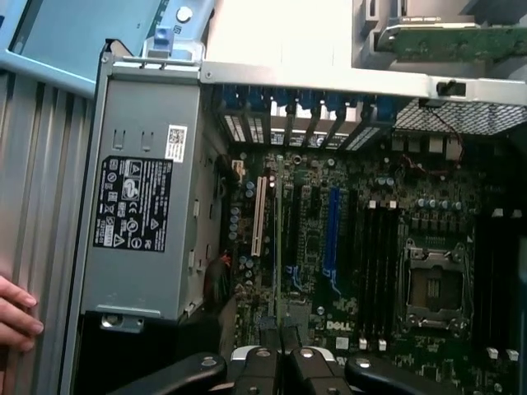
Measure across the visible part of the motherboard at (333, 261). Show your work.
Actual size ≈ 31.1 cm
Edges: (232, 259), (516, 267)
Size in pixels = √((516 - 232)² + (267 - 259)²) = 284 px
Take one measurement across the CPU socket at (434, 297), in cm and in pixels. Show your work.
Actual size ≈ 8.5 cm
Edges: (432, 328), (439, 249)
Size in pixels = √((439 - 432)² + (328 - 249)²) = 79 px
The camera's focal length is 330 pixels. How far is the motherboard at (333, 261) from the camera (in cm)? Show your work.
Distance = focal length × actual size / size in pixels = 330 × 31.1 / 284 = 36.1 cm
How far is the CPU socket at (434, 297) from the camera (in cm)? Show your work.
Distance = focal length × actual size / size in pixels = 330 × 8.5 / 79 = 35.5 cm
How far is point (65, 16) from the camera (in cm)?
38.1
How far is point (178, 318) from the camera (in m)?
0.219
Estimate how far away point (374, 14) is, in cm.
37.2
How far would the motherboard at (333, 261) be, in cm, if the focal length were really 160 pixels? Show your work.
Distance = focal length × actual size / size in pixels = 160 × 31.1 / 284 = 17.5 cm
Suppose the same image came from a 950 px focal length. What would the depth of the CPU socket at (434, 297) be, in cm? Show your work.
Distance = focal length × actual size / size in pixels = 950 × 8.5 / 79 = 102.2 cm
